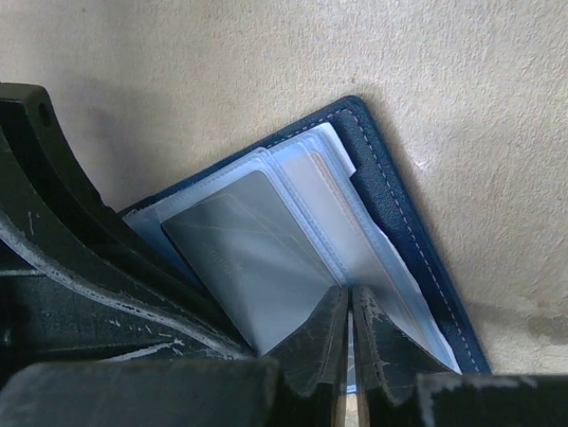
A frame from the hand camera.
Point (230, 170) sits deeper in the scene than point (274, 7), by 2.3 centimetres.
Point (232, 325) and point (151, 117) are 8.3 centimetres apart.
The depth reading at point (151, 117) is 17.8 centimetres.
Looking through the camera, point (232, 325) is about 18.1 centimetres away.
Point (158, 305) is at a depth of 15.5 centimetres.
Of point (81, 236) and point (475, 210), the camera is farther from point (81, 236).
